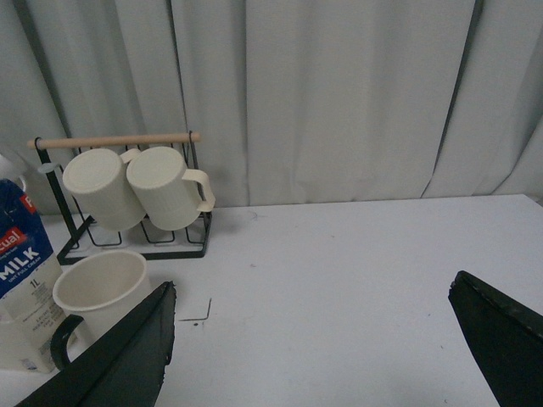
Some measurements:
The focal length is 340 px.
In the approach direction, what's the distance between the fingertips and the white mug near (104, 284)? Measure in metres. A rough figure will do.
Approximately 0.23 m.
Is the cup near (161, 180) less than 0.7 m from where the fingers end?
yep
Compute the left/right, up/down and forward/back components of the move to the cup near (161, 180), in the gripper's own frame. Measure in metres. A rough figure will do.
Move the gripper 0.15 m left, 0.11 m down and 0.31 m forward.
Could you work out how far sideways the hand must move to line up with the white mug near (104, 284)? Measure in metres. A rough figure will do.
It comes to 0.21 m left.
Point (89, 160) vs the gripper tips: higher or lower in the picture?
Point (89, 160) is higher in the picture.
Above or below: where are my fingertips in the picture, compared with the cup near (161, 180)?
The fingertips appear below the cup near (161, 180) in the picture.
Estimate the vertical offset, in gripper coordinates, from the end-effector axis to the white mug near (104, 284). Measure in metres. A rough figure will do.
It's 0.21 m down in the gripper's frame.
